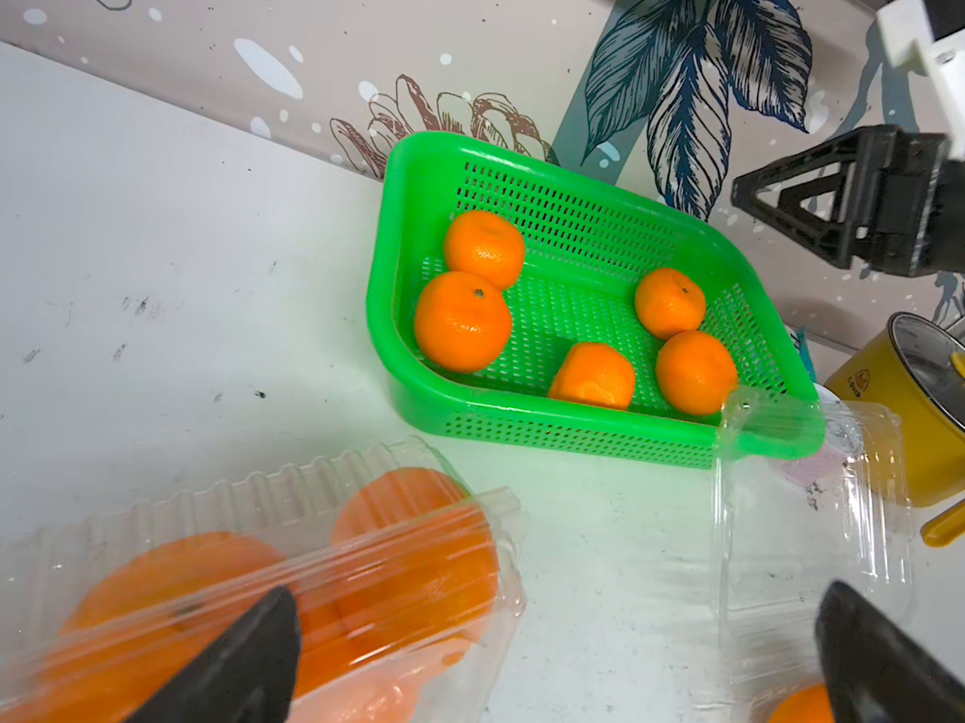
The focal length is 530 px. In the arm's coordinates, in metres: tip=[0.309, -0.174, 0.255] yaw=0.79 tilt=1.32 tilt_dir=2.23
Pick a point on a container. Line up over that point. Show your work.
Container: pixel (413, 636)
Spot straight below the gripper: below the image
Offset right in the image ≈ 0.001 m
Offset up in the image ≈ 0.026 m
Image right, in the arm's axes = (cos(yaw), sin(yaw)) = (cos(0.79), sin(0.79)) = (0.704, 0.710)
Image up, in the arm's axes = (-sin(yaw), cos(yaw)) = (-0.710, 0.704)
Move = offset right · image right + offset up · image up = 0.001 · (0.704, 0.710) + 0.026 · (-0.710, 0.704) = (-0.018, 0.019) m
Goal = tip + move = (0.309, -0.174) + (-0.018, 0.019) = (0.291, -0.155) m
Length of the move = √((-0.018)² + 0.019²) = 0.026 m
Lined up before moving (within 0.02 m)? 0.026 ≥ 0.02, so no
